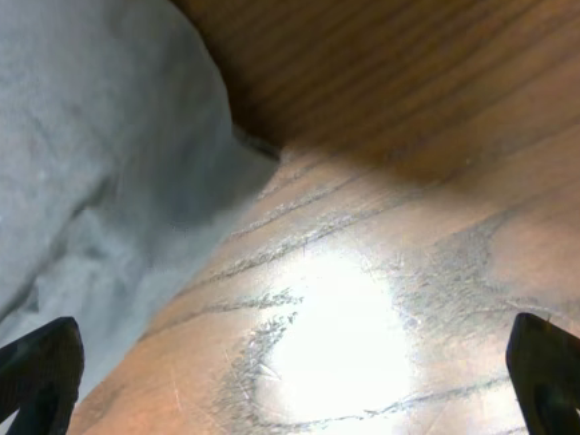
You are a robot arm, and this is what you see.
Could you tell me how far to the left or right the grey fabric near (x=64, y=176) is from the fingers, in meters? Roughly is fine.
0.08m left
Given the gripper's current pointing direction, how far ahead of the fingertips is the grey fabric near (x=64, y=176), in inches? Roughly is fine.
3in
